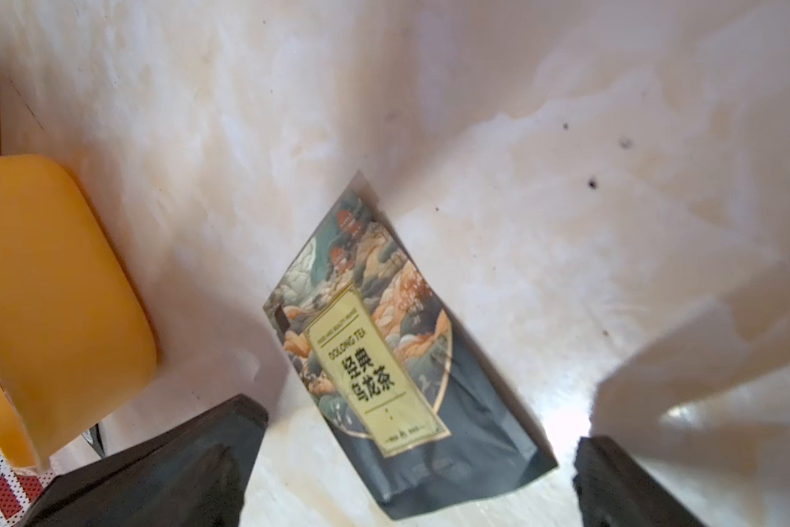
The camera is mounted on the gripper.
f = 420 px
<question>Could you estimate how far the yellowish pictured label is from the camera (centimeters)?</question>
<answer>From where the picture was taken, the yellowish pictured label is about 14 cm away.</answer>
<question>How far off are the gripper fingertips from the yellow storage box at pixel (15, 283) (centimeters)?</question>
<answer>The separation between the fingertips and the yellow storage box measures 20 cm.</answer>
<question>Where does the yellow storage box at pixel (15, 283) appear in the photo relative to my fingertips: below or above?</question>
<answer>The yellow storage box at pixel (15, 283) appears above the fingertips in the photo.</answer>
